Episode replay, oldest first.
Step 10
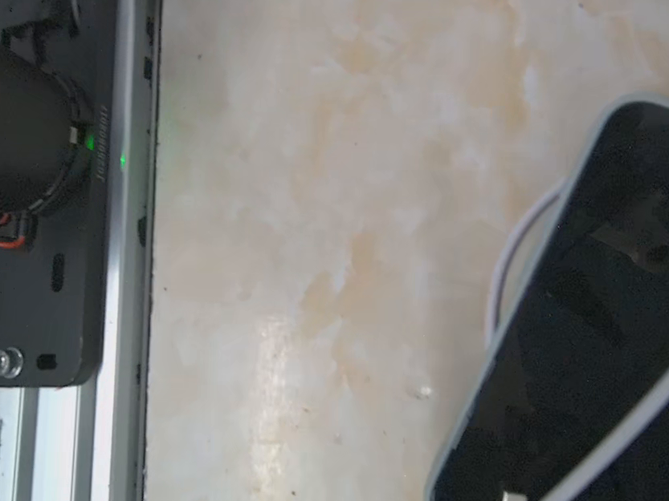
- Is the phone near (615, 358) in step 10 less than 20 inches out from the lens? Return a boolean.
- true
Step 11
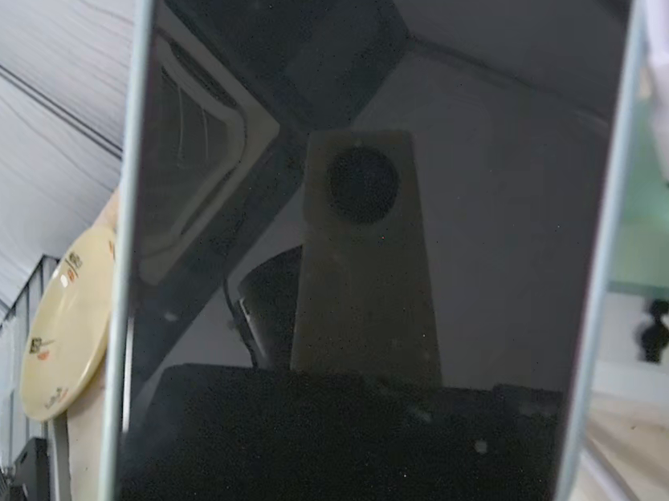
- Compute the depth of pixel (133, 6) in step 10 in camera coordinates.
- Roughly 9.5 inches from the viewpoint.
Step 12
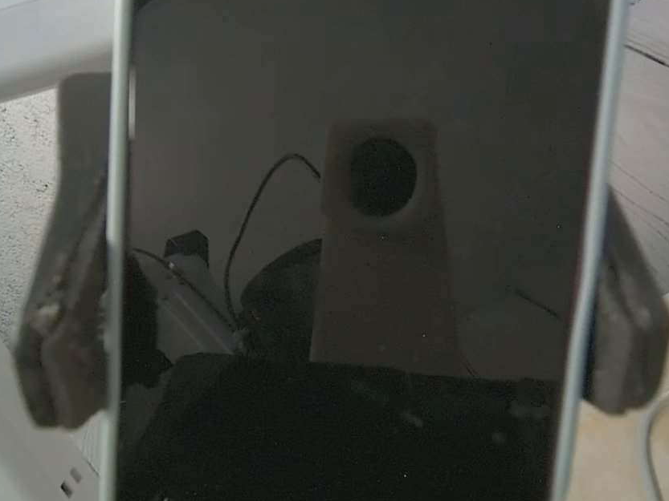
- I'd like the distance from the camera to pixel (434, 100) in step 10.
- Depth: 8.2 inches.
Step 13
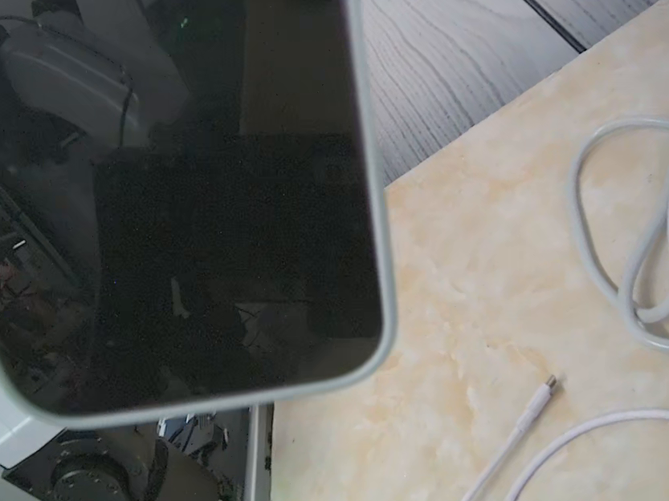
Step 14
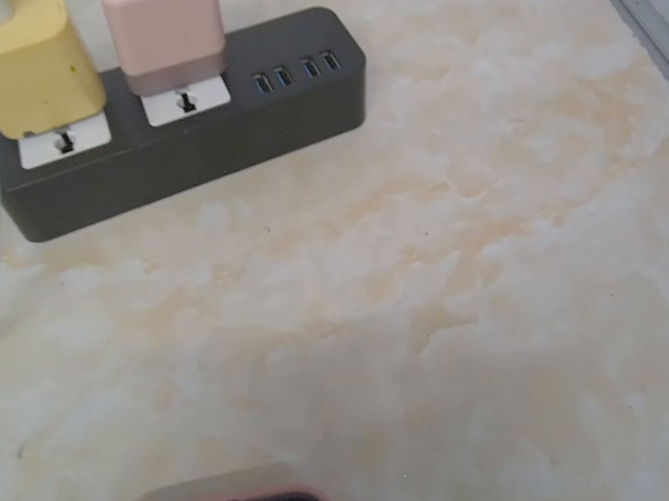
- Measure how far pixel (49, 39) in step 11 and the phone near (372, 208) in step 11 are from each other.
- 18.9 inches or so.
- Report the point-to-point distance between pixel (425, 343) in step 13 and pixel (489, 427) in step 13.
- Straight line: 3.0 inches.
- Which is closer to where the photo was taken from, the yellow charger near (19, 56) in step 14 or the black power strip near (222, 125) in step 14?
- Closer: the yellow charger
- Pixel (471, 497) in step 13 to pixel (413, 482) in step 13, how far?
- My estimate is 1.6 inches.
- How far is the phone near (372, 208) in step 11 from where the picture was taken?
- The camera is 2.9 inches from the phone near (372, 208) in step 11.
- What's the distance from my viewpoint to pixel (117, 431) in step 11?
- Around 3.0 inches.
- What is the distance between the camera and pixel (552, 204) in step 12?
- 2.8 inches or so.
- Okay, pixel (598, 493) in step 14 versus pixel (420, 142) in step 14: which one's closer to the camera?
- That would be pixel (598, 493) in step 14.
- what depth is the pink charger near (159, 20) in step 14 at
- The camera is 7.1 inches from the pink charger near (159, 20) in step 14.
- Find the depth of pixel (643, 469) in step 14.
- I'd estimate 6.9 inches.
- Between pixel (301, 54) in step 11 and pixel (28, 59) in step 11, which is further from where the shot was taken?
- Pixel (28, 59) in step 11 sits farther back.
